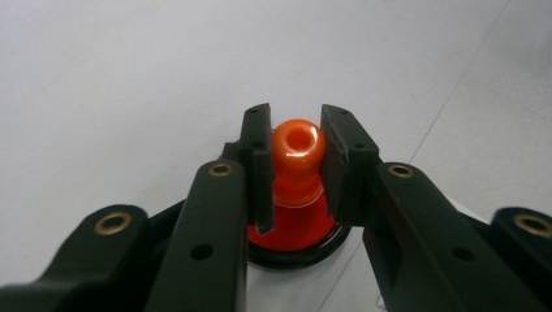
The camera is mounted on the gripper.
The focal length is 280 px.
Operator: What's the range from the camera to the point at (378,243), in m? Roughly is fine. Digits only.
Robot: 0.07
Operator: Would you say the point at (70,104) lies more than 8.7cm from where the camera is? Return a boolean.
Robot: true
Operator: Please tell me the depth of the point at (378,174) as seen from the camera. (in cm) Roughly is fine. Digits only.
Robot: 7
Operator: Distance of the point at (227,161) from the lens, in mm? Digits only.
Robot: 77
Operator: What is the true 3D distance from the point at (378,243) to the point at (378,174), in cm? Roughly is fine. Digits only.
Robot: 2
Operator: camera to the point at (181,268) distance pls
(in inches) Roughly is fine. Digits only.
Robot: 2
